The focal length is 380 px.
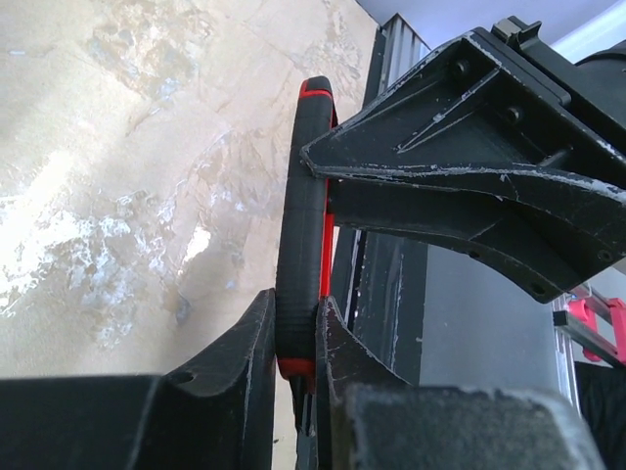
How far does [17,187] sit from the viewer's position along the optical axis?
0.256 metres

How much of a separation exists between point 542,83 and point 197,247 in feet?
0.900

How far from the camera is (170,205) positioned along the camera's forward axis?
0.323m

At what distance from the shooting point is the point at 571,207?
127 millimetres

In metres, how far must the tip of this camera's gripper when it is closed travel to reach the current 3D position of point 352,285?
0.295

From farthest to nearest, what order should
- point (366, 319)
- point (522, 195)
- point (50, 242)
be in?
point (366, 319)
point (50, 242)
point (522, 195)

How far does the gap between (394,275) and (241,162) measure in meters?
0.232

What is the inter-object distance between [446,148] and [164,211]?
247 millimetres

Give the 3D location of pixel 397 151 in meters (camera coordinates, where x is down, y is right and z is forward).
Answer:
(-0.034, 0.031, 0.149)

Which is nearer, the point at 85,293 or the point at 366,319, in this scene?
the point at 85,293

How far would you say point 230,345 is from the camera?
92 mm

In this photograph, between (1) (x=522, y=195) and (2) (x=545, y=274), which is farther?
(2) (x=545, y=274)

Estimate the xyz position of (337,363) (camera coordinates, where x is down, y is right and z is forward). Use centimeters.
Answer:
(2.7, 0.4, 8.1)

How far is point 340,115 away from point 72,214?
13.54 inches

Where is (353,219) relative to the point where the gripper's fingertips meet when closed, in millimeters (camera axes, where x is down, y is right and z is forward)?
(-33, 24, 26)

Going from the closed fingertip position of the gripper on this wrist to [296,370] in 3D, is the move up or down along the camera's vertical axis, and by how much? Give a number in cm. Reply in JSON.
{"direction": "down", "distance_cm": 1.9}

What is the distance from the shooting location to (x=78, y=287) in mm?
264

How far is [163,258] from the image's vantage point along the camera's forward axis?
0.307 m

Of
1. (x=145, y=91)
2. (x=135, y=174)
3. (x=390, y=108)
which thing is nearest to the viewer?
(x=390, y=108)

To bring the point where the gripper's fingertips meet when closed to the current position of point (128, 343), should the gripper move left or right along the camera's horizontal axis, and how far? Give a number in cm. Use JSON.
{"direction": "left", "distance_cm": 13.0}

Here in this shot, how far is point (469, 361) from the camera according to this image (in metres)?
0.524

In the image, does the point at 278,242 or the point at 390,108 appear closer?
the point at 390,108

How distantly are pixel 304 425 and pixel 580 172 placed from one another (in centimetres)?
12.7

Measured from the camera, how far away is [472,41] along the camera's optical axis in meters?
0.145

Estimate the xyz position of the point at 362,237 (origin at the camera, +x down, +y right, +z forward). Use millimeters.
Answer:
(-1, 53, 469)

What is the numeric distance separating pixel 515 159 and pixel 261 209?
0.897 ft

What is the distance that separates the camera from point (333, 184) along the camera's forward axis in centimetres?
17.2
